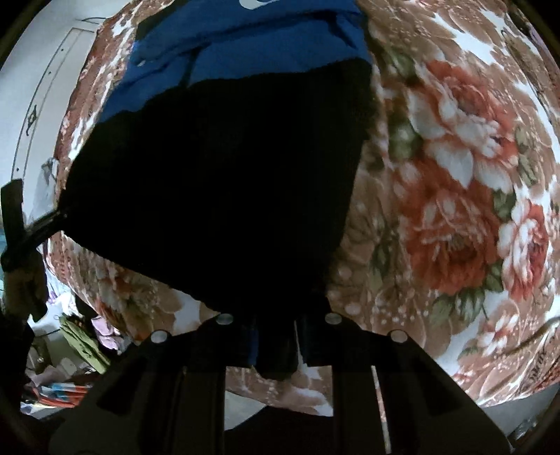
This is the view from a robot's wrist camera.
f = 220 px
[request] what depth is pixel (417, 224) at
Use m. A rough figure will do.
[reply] That's 0.17 m.
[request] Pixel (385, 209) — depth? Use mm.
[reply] Roughly 180 mm.
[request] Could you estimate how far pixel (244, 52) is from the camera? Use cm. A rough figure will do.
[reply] I'd estimate 21 cm.
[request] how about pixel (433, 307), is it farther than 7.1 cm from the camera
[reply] yes
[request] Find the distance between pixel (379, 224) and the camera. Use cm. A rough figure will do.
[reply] Approximately 18 cm.
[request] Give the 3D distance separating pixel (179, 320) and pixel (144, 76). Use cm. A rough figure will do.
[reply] 43 cm
